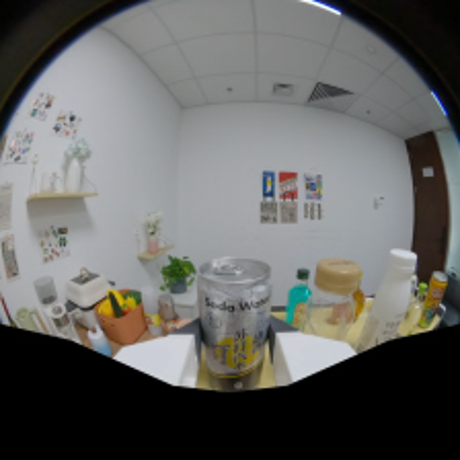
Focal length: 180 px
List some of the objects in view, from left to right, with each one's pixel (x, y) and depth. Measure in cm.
blue white bottle: [97, 339]; 39.2 cm
orange basket: [128, 329]; 51.3 cm
white bottle: [148, 294]; 59.4 cm
pink vase: [152, 241]; 129.5 cm
green potted plant: [179, 274]; 129.4 cm
green bottle: [296, 304]; 22.4 cm
glass jar: [331, 311]; 11.4 cm

